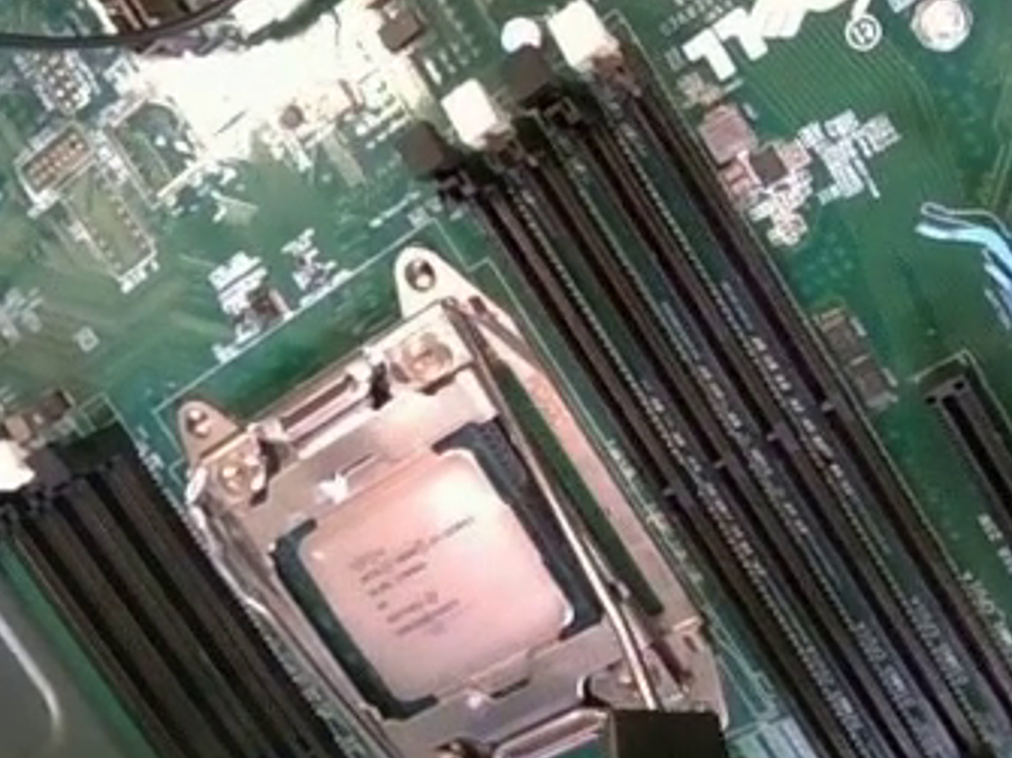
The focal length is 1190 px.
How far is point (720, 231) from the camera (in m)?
0.190
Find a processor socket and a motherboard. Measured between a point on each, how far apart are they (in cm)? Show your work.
Processor socket: at (424, 517), depth ≈ 21.5 cm
Motherboard: at (847, 231), depth ≈ 19.0 cm
Offset across the image ≈ 8.5 cm
Depth offset = 21.5 − 19.0 = 2.5 cm
Straight-line distance = √(offset across the image² + depth offset²) = √(8.5² + 2.5²) = 8.9 cm
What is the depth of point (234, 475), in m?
0.226
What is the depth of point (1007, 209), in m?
0.183
